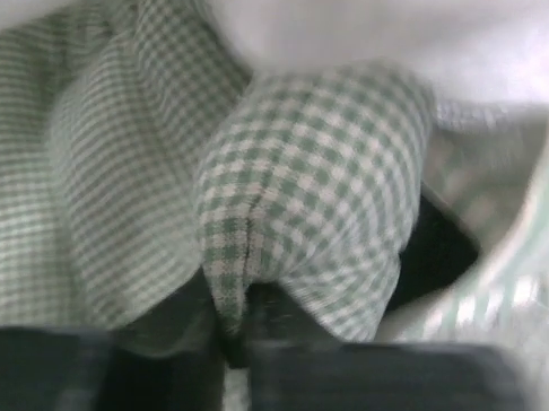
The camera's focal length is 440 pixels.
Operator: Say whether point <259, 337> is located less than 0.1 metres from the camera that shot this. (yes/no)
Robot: yes
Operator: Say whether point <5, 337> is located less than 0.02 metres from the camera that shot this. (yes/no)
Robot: no
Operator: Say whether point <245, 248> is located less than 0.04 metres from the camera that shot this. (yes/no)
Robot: no
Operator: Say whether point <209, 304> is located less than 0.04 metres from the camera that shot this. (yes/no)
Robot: no
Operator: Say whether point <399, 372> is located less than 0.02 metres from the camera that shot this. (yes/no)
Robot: no
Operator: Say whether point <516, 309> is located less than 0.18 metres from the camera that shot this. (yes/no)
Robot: no
